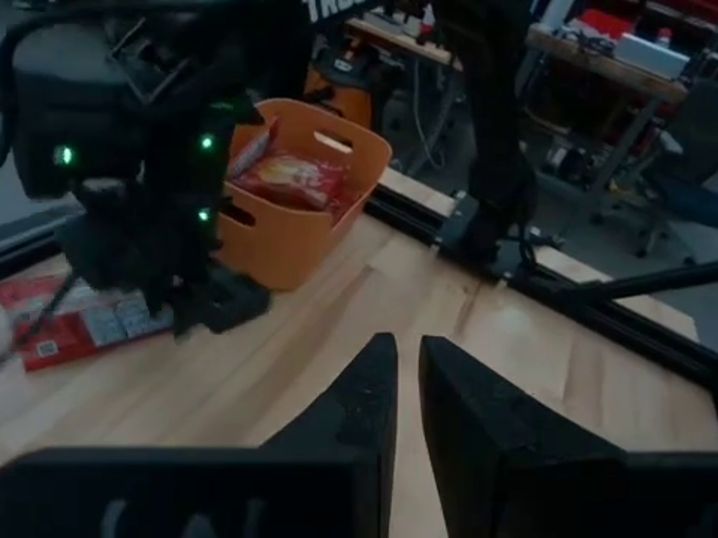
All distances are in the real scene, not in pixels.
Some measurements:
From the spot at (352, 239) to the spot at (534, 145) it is 3.47 meters.
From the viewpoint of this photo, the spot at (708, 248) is 3.41 meters away.
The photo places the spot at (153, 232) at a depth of 0.34 meters.
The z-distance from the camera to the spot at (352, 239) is 0.67 meters.
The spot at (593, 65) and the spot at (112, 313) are 2.43 meters apart.
